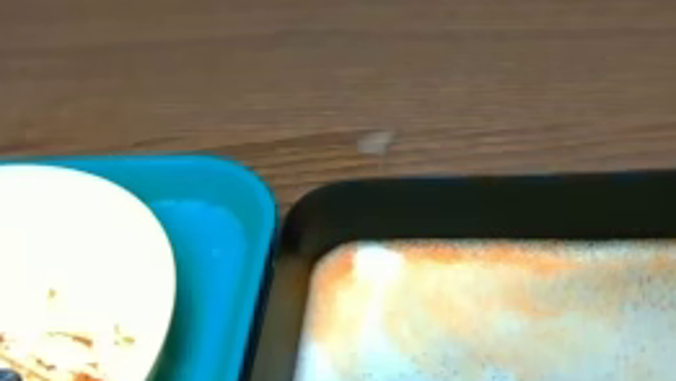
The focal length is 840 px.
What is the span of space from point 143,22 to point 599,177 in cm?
31.8

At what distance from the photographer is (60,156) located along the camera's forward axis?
1.372 ft

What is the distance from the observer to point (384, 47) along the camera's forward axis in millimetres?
470

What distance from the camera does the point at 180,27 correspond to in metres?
0.515

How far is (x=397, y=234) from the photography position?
0.337 metres

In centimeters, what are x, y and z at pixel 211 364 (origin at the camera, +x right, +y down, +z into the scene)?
(-4.3, 6.0, 31.1)

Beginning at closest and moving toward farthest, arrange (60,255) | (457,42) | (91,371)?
(91,371) < (60,255) < (457,42)

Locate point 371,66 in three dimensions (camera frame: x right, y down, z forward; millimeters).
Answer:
(19, -68, 457)

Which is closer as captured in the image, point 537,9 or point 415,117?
point 415,117

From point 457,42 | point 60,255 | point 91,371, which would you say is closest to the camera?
point 91,371

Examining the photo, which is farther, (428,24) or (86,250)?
(428,24)

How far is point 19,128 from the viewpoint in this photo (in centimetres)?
45.3

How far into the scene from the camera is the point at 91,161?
398mm

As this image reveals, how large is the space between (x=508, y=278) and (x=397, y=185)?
0.184 ft

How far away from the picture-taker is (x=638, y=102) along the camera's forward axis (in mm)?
403

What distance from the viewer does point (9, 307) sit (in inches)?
13.70

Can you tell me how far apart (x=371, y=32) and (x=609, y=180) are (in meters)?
0.207

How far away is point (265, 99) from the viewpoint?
445mm

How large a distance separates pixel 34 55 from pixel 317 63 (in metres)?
0.171

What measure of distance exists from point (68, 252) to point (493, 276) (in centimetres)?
17.6

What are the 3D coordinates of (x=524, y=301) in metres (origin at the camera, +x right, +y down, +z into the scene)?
(0.069, 0.040, 0.306)

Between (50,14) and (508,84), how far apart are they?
302 millimetres

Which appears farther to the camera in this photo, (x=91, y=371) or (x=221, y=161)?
(x=221, y=161)
